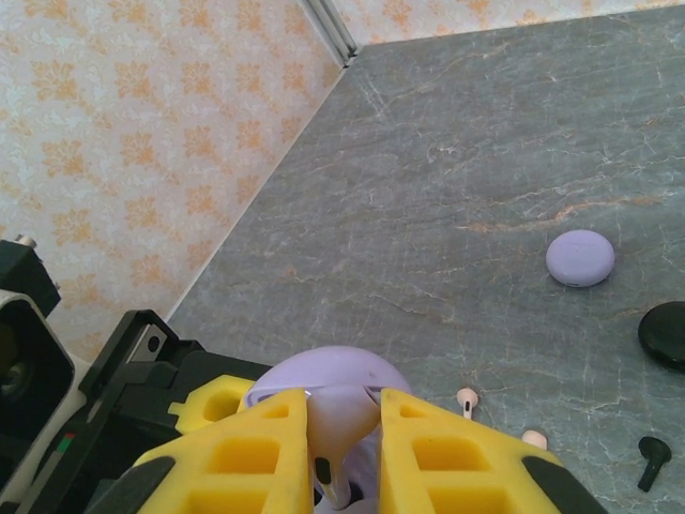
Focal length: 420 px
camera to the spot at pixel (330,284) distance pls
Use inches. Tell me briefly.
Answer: Its depth is about 19.1 inches.
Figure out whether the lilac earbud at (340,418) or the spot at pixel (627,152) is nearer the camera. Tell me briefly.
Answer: I'd say the lilac earbud at (340,418).
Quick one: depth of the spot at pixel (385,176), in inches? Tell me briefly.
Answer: Depth: 21.0 inches.
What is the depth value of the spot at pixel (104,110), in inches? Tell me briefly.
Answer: Roughly 22.5 inches.
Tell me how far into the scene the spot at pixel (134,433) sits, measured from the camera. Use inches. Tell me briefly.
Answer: Approximately 5.2 inches.
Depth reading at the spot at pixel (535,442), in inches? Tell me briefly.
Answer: 11.4 inches or so.
